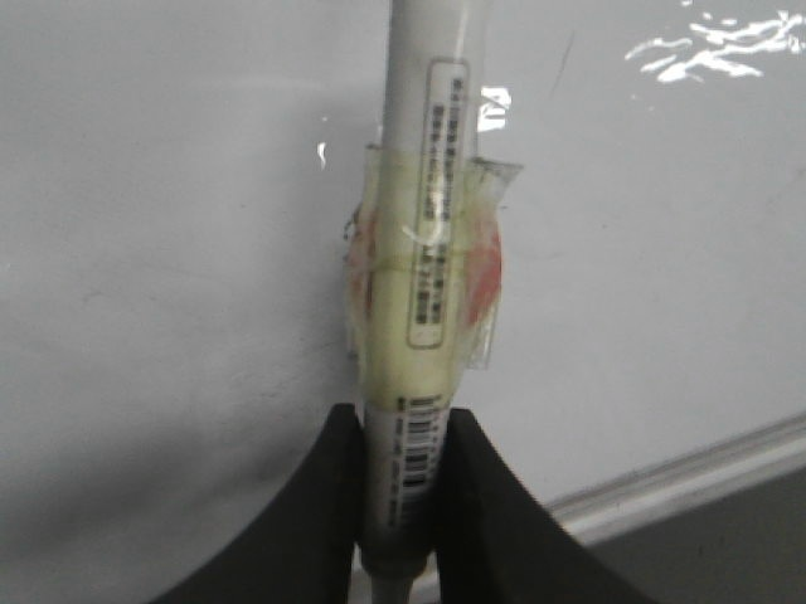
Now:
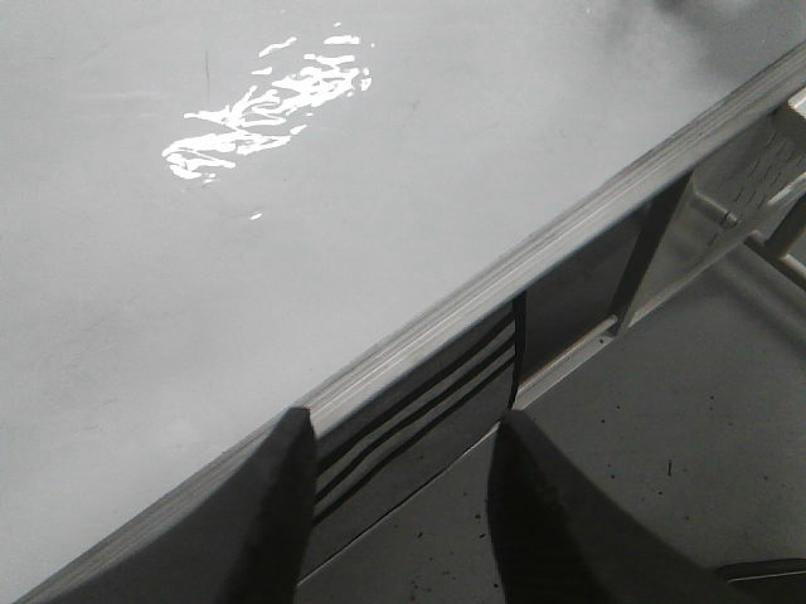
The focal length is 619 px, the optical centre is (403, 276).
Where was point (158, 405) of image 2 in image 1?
hidden
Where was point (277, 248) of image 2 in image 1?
[571, 324]
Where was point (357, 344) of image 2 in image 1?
[618, 478]
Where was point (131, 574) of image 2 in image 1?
on the gripper
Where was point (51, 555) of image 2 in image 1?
out of view
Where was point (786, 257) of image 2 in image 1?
out of view
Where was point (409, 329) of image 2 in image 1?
[689, 477]
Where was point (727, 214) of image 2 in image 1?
out of view
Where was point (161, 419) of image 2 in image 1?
hidden
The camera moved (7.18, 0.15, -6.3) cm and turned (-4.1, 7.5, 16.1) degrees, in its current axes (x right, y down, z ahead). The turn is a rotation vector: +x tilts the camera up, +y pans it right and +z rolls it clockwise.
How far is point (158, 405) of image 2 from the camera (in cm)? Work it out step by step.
Same point in image 1: hidden, so can't triangulate
Depth ≈ 23.4 cm
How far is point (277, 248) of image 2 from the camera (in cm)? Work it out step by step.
Same point in image 1: (571, 324)
Lens distortion: small
With the camera's turn undone = (571, 324) rotated by (4.1, -7.5, -16.1) degrees = (488, 243)
Shift in x = 488 - 277 = 211 px
Pixels from centre = 488 - 403 = 85 px
Depth = (focal length · move right - pixels from centre · move ahead) / shift = (619 · 7.18 - 85 · (-6.3)) / 211 = (4444.42 - (-535.5)) / 211 = 4979.92 / 211 = 23.6 cm
